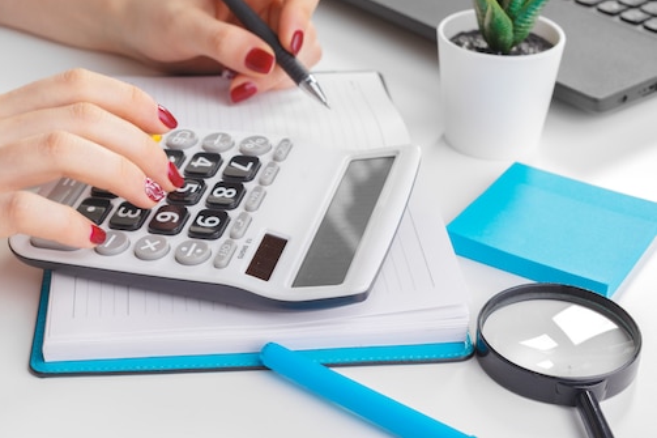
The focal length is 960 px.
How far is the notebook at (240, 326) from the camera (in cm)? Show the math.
Endpoints: (40, 288), (468, 290)
Physical size ≈ 22.0 cm
Apparent size = √((468 - 40)² + (290 - 288)²) = 428 px
Distance from the camera = focal length × physical size / apparent size = 960 × 22.0 / 428 = 49.3 cm
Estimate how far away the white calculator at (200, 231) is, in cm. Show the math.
Endpoints: (36, 190), (402, 219)
Physical size ≈ 20.6 cm
Apparent size = √((402 - 36)² + (219 - 190)²) = 367 px
Distance from the camera = focal length × physical size / apparent size = 960 × 20.6 / 367 = 53.9 cm
